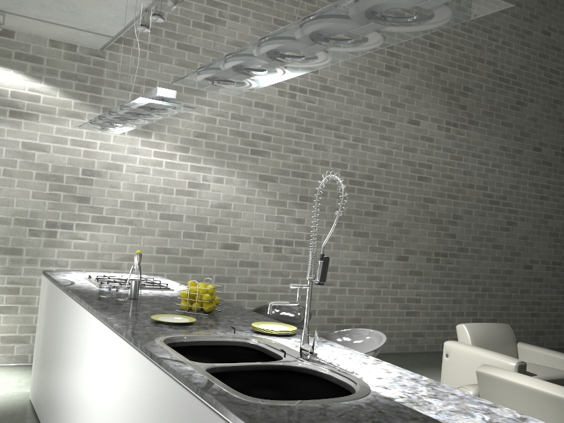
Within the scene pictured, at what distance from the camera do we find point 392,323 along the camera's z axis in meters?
7.58

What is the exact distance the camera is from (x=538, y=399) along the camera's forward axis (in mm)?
3530

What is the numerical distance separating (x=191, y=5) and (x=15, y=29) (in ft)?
5.76

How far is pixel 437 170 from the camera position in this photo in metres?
7.89

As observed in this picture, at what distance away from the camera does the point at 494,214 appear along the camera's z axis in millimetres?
8461

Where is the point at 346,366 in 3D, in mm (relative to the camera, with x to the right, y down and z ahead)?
(245, 590, 2279)

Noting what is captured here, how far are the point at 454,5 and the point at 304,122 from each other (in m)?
5.48

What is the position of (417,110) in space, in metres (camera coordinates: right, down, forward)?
(1.74, -1.30, 7.69)

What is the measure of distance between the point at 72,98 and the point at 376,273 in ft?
13.4

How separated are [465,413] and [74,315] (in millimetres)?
2349

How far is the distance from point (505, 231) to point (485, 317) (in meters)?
1.26

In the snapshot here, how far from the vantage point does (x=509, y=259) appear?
28.4 feet

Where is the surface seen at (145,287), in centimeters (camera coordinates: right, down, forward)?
(-90, 50, 395)

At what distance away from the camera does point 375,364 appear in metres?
2.36

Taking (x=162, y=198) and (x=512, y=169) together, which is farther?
(x=512, y=169)

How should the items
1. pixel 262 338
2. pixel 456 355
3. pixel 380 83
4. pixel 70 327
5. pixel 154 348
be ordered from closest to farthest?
pixel 154 348 → pixel 262 338 → pixel 70 327 → pixel 456 355 → pixel 380 83

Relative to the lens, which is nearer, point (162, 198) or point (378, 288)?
point (162, 198)

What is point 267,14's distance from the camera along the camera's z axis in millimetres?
6556

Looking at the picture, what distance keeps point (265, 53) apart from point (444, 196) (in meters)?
6.46

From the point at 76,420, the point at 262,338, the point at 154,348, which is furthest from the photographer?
the point at 76,420

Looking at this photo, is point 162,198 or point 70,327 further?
point 162,198

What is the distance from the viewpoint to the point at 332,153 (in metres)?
7.04

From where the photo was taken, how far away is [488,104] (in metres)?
8.34
